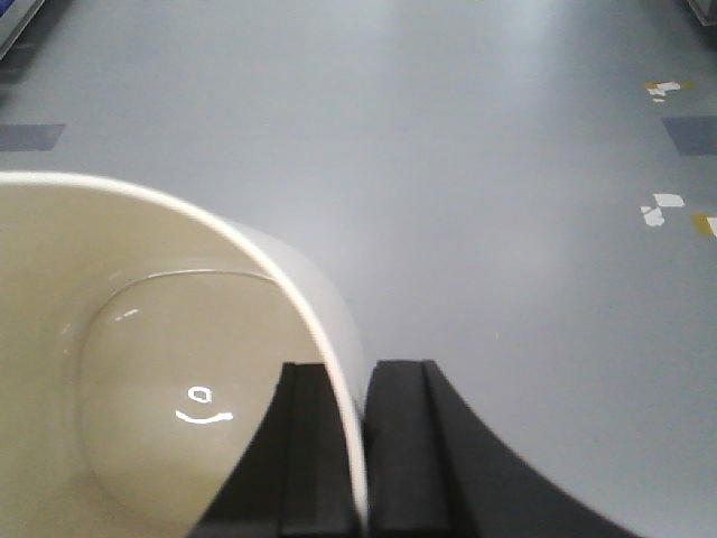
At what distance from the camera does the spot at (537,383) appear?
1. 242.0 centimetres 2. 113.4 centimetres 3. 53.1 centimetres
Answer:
2
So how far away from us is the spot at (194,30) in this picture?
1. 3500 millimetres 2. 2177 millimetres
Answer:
2
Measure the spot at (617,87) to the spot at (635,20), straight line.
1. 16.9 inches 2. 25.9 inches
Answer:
1
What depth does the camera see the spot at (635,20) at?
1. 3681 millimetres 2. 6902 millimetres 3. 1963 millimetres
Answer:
3
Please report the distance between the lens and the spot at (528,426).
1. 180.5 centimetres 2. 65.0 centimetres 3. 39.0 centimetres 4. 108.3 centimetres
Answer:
4
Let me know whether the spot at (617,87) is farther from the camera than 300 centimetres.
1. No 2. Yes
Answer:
1
